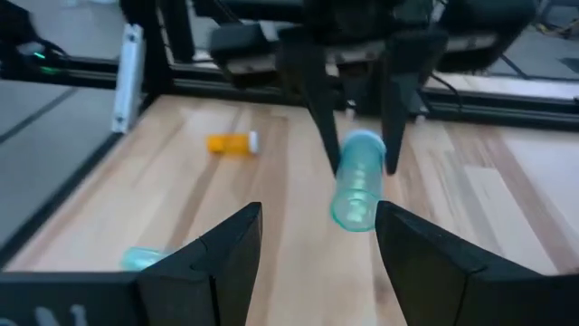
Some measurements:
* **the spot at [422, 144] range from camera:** 40.9 centimeters
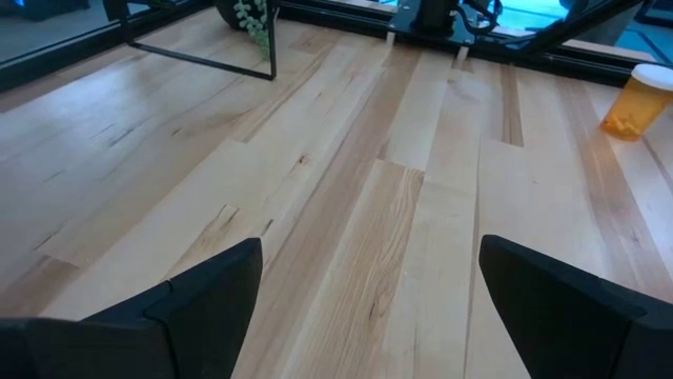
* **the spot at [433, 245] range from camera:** 23.5 centimeters
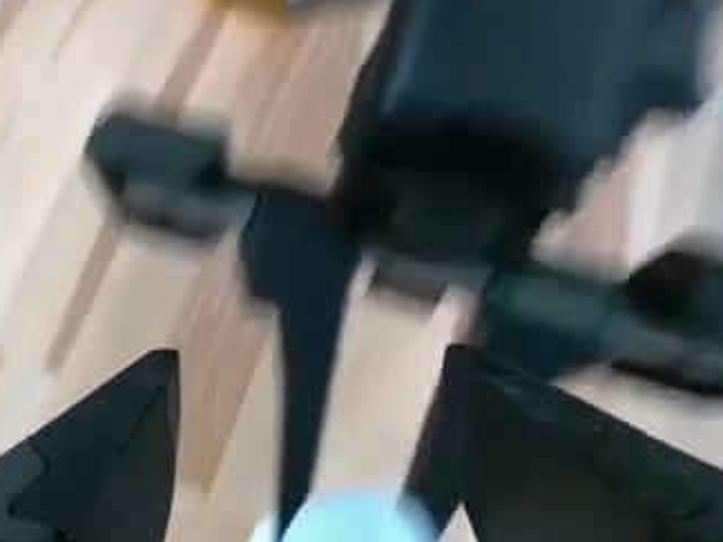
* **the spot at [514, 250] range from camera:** 19.0 centimeters
